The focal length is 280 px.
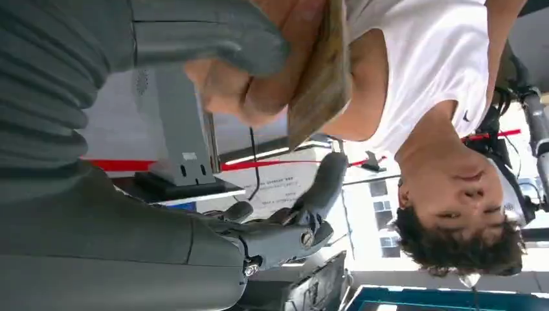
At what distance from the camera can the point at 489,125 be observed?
1460 millimetres

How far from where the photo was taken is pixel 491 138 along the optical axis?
1.47 metres
